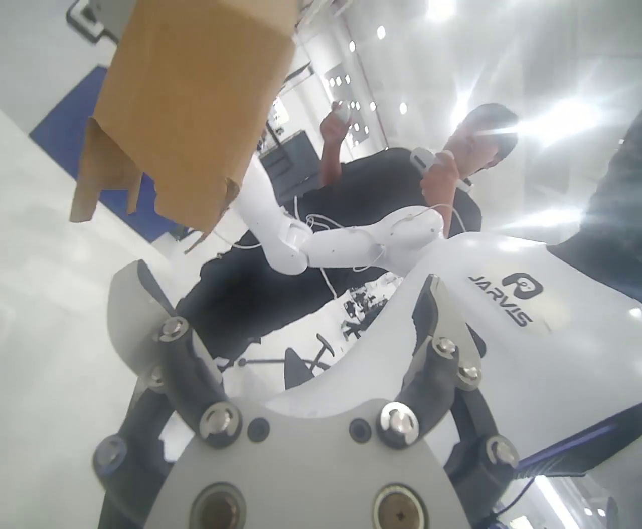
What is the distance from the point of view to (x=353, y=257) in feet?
1.758

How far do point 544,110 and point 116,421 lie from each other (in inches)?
202.12

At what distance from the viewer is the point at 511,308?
0.224 m

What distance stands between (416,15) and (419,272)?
229.31 inches

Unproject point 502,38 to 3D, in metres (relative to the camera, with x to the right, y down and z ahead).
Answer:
(2.667, -3.166, 2.983)

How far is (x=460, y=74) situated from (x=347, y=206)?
4983mm

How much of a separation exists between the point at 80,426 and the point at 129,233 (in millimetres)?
413

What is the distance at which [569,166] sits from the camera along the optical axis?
124.92 inches

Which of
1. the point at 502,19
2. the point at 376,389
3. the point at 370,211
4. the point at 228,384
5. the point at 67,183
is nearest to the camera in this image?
the point at 376,389

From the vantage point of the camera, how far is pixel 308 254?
555mm

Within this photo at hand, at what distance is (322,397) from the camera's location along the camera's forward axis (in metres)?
0.349

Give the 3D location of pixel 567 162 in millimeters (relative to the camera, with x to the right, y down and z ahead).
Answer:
(3702, -1488, 3170)

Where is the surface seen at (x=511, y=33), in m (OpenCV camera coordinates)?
(2.703, -3.132, 2.846)

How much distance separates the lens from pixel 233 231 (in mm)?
3114

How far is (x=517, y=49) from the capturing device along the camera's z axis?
9.571ft

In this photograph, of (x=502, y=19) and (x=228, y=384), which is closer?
(x=228, y=384)

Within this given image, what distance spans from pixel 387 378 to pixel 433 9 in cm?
568.7

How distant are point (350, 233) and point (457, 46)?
516.6 centimetres

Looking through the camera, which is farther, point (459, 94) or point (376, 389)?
point (459, 94)

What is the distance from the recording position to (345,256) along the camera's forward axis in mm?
537

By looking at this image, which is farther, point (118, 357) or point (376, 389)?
point (118, 357)

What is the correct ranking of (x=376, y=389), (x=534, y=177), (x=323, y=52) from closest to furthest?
(x=376, y=389), (x=534, y=177), (x=323, y=52)

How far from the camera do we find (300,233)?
55.3 centimetres
